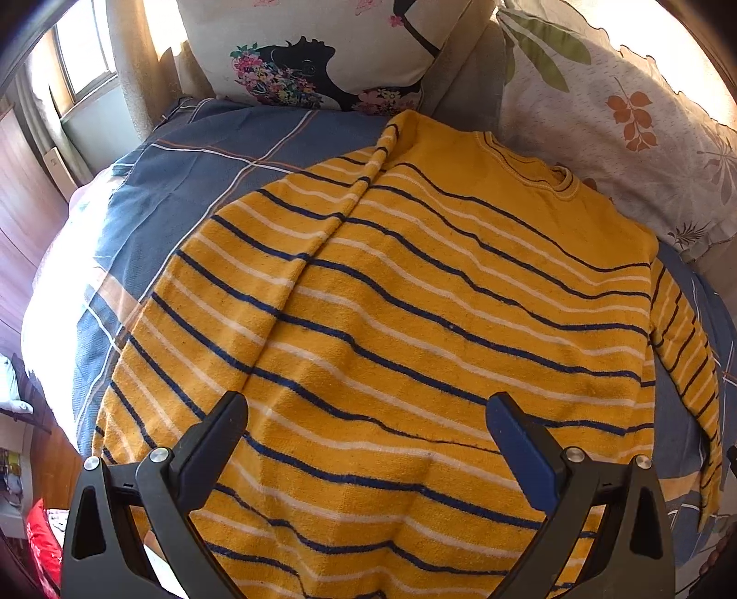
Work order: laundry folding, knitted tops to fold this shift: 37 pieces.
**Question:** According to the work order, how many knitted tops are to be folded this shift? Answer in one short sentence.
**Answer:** The work order lists 37 pieces to be folded.

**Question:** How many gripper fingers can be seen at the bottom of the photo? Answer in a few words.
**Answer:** Two gripper fingers.

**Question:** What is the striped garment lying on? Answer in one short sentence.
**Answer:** The striped garment is lying on a bed with a blue sheet.

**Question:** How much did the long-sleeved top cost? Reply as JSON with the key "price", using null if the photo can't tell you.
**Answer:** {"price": null}

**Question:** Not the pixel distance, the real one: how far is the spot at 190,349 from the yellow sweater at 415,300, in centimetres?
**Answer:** about 16.5 cm

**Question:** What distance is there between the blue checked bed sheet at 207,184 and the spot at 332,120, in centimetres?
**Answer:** about 17.4 cm

